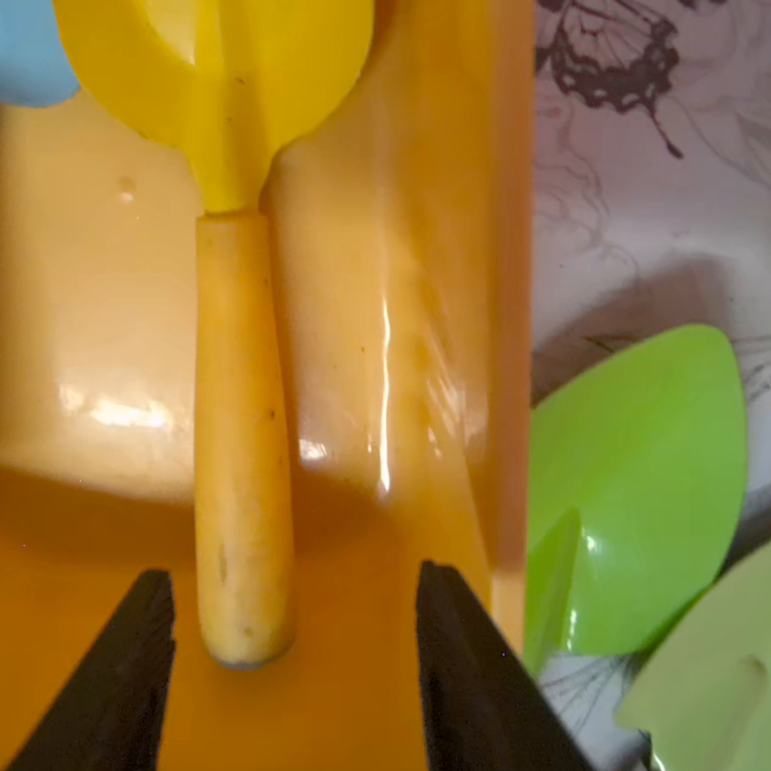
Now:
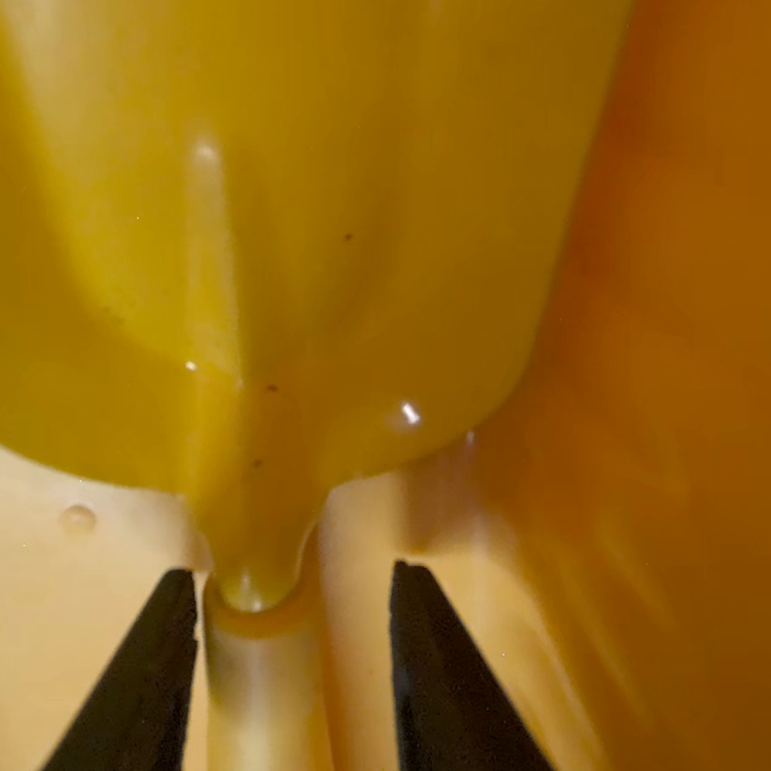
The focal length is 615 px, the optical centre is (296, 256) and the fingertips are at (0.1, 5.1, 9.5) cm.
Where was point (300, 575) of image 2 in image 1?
[258, 199]
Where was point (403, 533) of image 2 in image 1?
[335, 211]
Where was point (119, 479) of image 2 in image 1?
[148, 135]
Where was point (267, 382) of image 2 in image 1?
[236, 75]
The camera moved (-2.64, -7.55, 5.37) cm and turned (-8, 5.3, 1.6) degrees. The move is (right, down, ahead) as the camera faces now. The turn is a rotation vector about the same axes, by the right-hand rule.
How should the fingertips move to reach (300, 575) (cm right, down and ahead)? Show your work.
In image 1: (258, 199)
Lens distortion: small
Without the rotation = (258, 199) rotated by (8, -5.3, -1.6) degrees = (196, 112)
Disparity in y = 112 - 575 = -463 px
Pixels from centre = 112 - 256 = -144 px
Depth = (focal length · move down - pixels from centre · move ahead) / disparity = (615 · (-7.55) - (-144) · 5.37) / (-463) = (-4643.25 - (-773.28)) / (-463) = -3869.97 / (-463) = 8.4 cm
Right of the camera ≈ 0.1 cm
Down from the camera ≈ 4.1 cm
Offset = (right, down, depth) - fingertips = (0.1, 4.1, 8.4) - (0.1, 5.1, 9.5) = (0.0, -1.0, -1.1) cm
Would closing now pinch that exact spot? maybe
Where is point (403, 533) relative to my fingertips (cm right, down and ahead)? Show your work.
In image 1: (335, 211)
Lens distortion: small
Without the rotation = (335, 211) rotated by (8, -5.3, -1.6) degrees = (276, 123)
Disparity in y = 123 - 533 = -410 px
Pixels from centre = 123 - 256 = -133 px
Depth = (focal length · move down - pixels from centre · move ahead) / disparity = (615 · (-7.55) - (-133) · 5.37) / (-410) = (-4643.25 - (-714.21)) / (-410) = -3929.04 / (-410) = 9.6 cm
Right of the camera ≈ 1.7 cm
Down from the camera ≈ 4.0 cm
Offset = (right, down, depth) - fingertips = (1.7, 4.0, 9.6) - (0.1, 5.1, 9.5) = (1.6, -1.1, 0.1) cm
Would closing now pinch that exact spot? maybe
